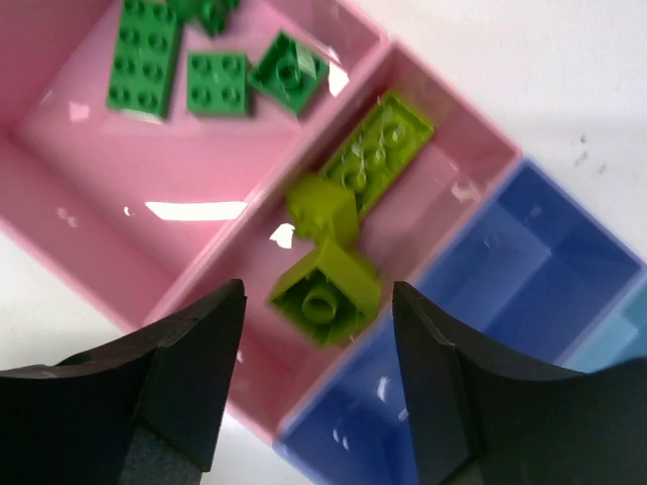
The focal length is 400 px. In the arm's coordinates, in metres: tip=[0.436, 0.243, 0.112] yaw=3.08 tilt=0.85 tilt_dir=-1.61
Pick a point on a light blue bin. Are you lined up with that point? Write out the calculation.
Light blue bin: at (627, 338)
Going straight down, the gripper lands at: (325, 274)
Error right in the picture ≈ 0.182 m
Error up in the picture ≈ -0.044 m
Picture right, in the arm's axes = (cos(yaw), sin(yaw)) = (cos(3.08), sin(3.08)) = (-0.998, 0.062)
Picture up, in the arm's axes = (-sin(yaw), cos(yaw)) = (-0.062, -0.998)
Move = error right × picture right + error up × picture up = 0.182 × (-0.998, 0.062) + (-0.044) × (-0.062, -0.998) = (-0.179, 0.055) m
Goal = tip + move = (0.436, 0.243) + (-0.179, 0.055) = (0.257, 0.298) m
Length of the move = √((-0.179)² + 0.055²) = 0.187 m
Lined up (within 0.02 m)? 0.187 ≥ 0.02, so no
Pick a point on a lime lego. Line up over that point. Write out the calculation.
Lime lego: at (326, 293)
Going straight down, the gripper lands at: (325, 274)
Error right in the picture ≈ 0.001 m
Error up in the picture ≈ -0.009 m
Picture right, in the arm's axes = (cos(yaw), sin(yaw)) = (cos(3.08), sin(3.08)) = (-0.998, 0.062)
Picture up, in the arm's axes = (-sin(yaw), cos(yaw)) = (-0.062, -0.998)
Move = error right × picture right + error up × picture up = 0.001 × (-0.998, 0.062) + (-0.009) × (-0.062, -0.998) = (0.000, 0.009) m
Goal = tip + move = (0.436, 0.243) + (0.000, 0.009) = (0.436, 0.252) m
Length of the move = √(0.000² + 0.009²) = 0.009 m
Lined up to begin with (within 0.02 m)? 0.009 < 0.02, so yes
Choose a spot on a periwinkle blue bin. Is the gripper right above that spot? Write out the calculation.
Periwinkle blue bin: at (505, 284)
Going straight down, the gripper lands at: (325, 274)
Error right in the picture ≈ 0.106 m
Error up in the picture ≈ -0.011 m
Picture right, in the arm's axes = (cos(yaw), sin(yaw)) = (cos(3.08), sin(3.08)) = (-0.998, 0.062)
Picture up, in the arm's axes = (-sin(yaw), cos(yaw)) = (-0.062, -0.998)
Move = error right × picture right + error up × picture up = 0.106 × (-0.998, 0.062) + (-0.011) × (-0.062, -0.998) = (-0.105, 0.018) m
Goal = tip + move = (0.436, 0.243) + (-0.105, 0.018) = (0.331, 0.261) m
Length of the move = √((-0.105)² + 0.018²) = 0.107 m
Lined up (within 0.02 m)? 0.107 ≥ 0.02, so no
